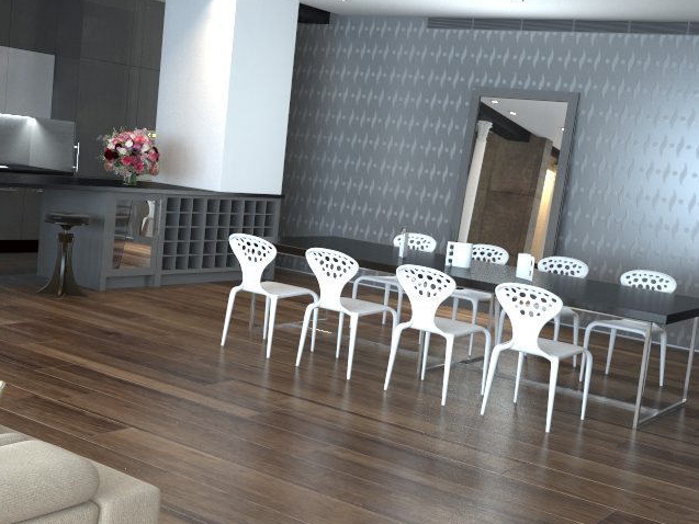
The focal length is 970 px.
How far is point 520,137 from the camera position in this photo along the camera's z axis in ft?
32.0

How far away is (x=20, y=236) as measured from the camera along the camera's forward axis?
35.2ft

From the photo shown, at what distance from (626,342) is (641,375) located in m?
3.22

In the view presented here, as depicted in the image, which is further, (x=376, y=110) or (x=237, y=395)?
(x=376, y=110)

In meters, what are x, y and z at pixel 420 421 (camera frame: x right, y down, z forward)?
(0.41, 0.91, 5.50)

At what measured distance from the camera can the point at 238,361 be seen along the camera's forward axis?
259 inches

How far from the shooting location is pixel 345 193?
1116cm

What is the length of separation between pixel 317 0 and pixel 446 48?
4.70 feet

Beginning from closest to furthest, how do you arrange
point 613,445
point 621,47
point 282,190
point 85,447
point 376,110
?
point 85,447 → point 613,445 → point 621,47 → point 376,110 → point 282,190

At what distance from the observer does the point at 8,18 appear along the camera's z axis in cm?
1071

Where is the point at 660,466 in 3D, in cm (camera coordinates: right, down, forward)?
(165, 109, 506)

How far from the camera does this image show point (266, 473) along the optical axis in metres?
4.40

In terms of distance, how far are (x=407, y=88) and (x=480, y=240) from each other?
6.34 feet

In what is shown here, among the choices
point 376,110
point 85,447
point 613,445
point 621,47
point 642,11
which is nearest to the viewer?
point 85,447

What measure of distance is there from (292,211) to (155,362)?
5.48 meters

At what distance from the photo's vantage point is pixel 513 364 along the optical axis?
737 cm

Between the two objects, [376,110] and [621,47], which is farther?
[376,110]

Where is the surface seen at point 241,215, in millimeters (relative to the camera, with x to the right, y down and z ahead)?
(-1109, -482, 10195)

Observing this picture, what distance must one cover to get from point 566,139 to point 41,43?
19.4 ft

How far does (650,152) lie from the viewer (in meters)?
9.01

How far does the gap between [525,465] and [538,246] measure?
4.94 m

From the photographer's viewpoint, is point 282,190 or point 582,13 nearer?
point 582,13

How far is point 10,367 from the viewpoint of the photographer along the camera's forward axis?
5848mm
